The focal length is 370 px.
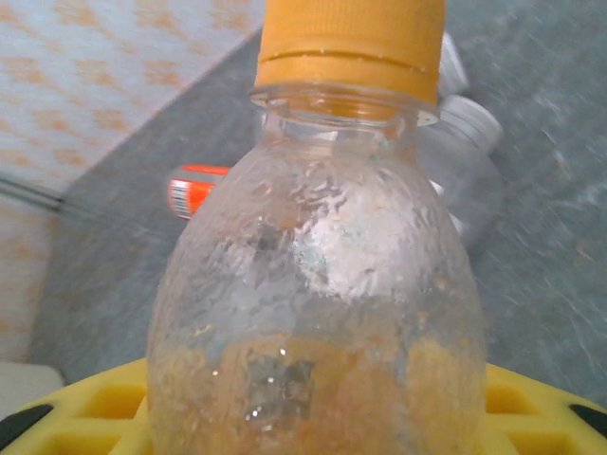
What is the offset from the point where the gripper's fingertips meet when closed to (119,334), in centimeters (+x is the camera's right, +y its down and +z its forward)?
(-22.3, 9.5, 34.4)

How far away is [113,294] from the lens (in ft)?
1.571

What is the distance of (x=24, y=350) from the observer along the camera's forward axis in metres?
0.646

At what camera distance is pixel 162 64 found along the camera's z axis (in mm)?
528

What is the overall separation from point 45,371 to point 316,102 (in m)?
0.581

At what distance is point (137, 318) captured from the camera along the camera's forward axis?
0.425 metres

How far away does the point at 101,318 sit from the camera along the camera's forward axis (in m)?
0.475

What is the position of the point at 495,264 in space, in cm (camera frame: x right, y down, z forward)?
(11.2, 2.4, 22.0)

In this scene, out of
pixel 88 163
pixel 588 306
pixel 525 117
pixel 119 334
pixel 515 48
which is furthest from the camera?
pixel 88 163

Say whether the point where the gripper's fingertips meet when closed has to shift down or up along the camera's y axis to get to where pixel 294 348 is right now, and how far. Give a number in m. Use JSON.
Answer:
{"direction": "up", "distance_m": 0.019}

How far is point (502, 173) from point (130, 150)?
1.842 ft

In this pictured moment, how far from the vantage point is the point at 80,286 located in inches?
21.44

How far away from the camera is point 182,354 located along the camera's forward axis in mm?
54

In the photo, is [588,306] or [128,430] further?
[588,306]

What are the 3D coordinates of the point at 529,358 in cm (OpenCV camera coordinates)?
(11.8, 7.1, 19.4)

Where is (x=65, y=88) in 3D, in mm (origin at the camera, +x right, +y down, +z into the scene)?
(-362, -204, 551)

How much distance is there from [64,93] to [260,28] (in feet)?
1.055

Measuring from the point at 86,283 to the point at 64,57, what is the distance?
319 mm

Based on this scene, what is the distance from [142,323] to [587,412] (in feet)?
1.417

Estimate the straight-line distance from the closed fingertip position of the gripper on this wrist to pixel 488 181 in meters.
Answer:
0.167

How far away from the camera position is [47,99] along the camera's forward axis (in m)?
0.564

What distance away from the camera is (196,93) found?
53.0 centimetres

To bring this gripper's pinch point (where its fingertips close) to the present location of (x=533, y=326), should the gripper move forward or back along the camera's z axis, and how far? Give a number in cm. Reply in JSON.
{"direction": "forward", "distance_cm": 10.5}

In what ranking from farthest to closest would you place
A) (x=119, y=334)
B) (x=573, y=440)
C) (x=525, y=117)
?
1. (x=119, y=334)
2. (x=525, y=117)
3. (x=573, y=440)

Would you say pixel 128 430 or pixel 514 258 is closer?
pixel 128 430

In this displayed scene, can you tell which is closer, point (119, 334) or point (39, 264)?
point (119, 334)

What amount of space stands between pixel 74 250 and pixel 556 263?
659 millimetres
